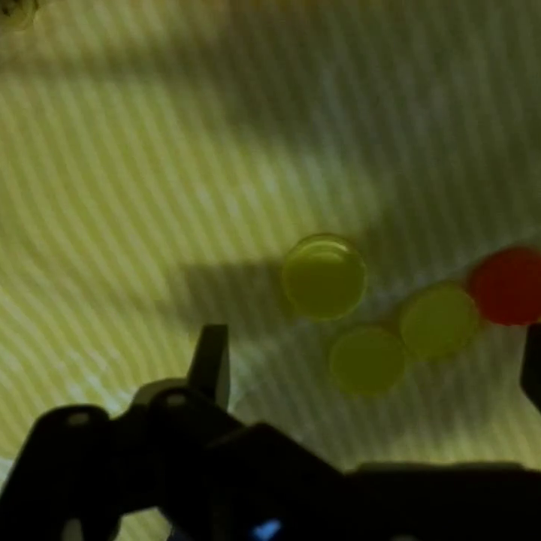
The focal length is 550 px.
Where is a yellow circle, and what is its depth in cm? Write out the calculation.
Position in the image: (324, 276)
Edge pixels: (297, 244), (351, 311)
Apparent size = sqrt((351 - 297)^2 + (311 - 244)^2) = 86 px
True size: about 3.3 cm
Distance from the camera = focal length * true size / apparent size = 550 * 3.3 / 86 = 21.1 cm
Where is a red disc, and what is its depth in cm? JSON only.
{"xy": [515, 285], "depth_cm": 20.6}
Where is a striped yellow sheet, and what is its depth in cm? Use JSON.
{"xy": [93, 195], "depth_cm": 20.3}
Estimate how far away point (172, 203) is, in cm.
20.2
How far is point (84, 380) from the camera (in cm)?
22.8
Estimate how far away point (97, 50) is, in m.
0.192
